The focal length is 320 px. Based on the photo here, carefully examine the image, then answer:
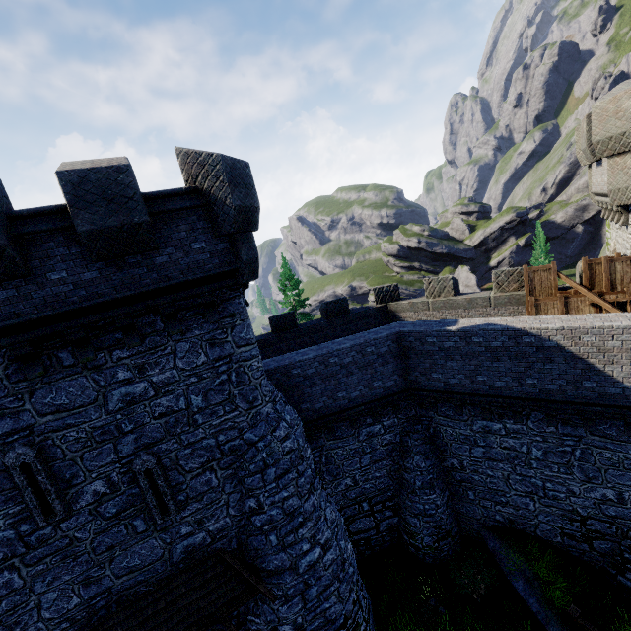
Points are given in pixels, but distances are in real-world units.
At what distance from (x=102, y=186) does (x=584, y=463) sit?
53.8ft

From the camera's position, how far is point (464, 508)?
46.4ft

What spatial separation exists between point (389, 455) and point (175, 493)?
9.07 metres

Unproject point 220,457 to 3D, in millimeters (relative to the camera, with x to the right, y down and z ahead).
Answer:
(-2801, 4195, 9289)

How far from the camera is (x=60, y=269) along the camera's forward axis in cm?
677

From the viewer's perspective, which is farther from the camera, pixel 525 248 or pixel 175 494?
pixel 525 248

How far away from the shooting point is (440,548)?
13672 mm

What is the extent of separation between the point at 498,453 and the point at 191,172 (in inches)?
568

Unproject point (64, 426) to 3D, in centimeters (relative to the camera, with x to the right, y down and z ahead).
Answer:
(-598, 264, 752)

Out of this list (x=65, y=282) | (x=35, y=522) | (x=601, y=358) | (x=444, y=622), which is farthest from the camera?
(x=444, y=622)

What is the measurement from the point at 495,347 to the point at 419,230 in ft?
200

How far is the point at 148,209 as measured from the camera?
7293 millimetres

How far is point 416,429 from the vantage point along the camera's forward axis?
13789mm

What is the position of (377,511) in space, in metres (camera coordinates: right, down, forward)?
(2.85, 9.06, 14.61)

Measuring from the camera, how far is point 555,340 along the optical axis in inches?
386

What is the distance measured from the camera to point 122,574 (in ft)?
27.8

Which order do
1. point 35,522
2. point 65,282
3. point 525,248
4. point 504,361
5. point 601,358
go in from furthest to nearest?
point 525,248, point 504,361, point 601,358, point 35,522, point 65,282

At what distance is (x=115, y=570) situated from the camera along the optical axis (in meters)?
8.38

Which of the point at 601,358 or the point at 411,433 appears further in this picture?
the point at 411,433

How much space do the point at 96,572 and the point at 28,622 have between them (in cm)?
160

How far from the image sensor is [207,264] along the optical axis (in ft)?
26.5

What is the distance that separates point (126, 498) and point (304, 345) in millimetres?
9624

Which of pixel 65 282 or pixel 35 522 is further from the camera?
pixel 35 522
